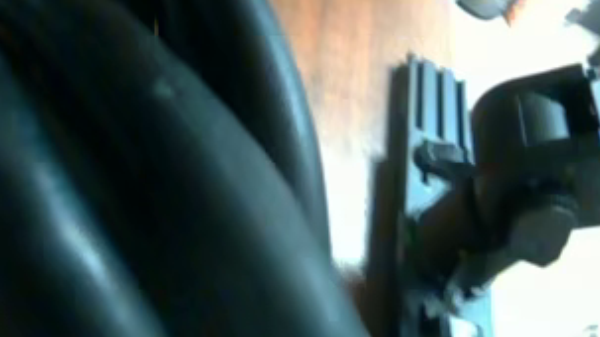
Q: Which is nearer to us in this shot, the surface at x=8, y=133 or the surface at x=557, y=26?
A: surface at x=8, y=133
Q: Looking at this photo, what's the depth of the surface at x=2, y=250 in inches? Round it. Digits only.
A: 2
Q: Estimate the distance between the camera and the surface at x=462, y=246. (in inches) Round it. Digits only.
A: 16
